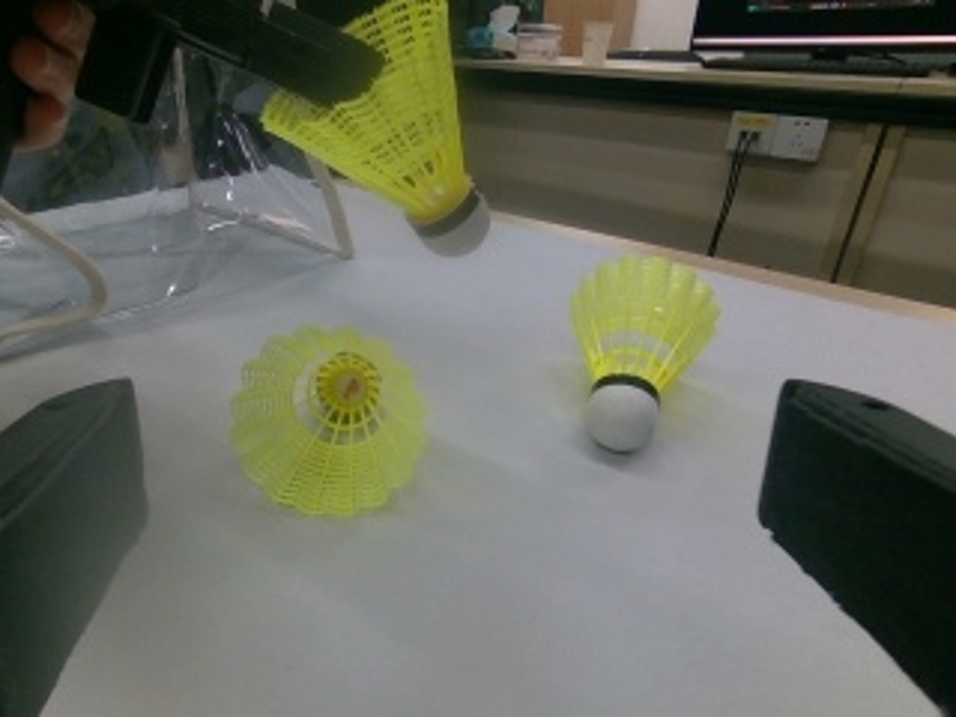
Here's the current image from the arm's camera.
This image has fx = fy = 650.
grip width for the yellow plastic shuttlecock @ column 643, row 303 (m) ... 0.055
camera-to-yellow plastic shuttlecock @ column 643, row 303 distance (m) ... 0.276
